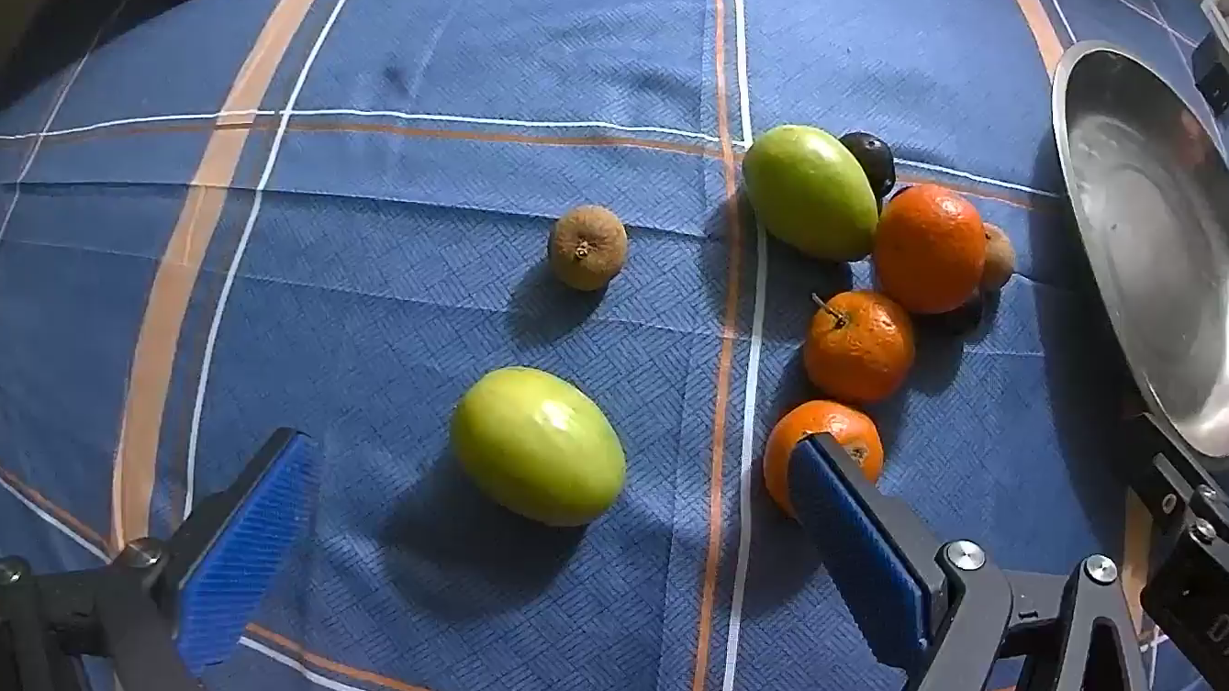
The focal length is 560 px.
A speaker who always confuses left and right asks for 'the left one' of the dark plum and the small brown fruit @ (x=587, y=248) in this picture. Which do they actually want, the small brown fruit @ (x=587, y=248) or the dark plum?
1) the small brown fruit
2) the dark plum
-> 2) the dark plum
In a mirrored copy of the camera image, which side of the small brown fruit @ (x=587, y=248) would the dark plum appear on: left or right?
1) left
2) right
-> 1) left
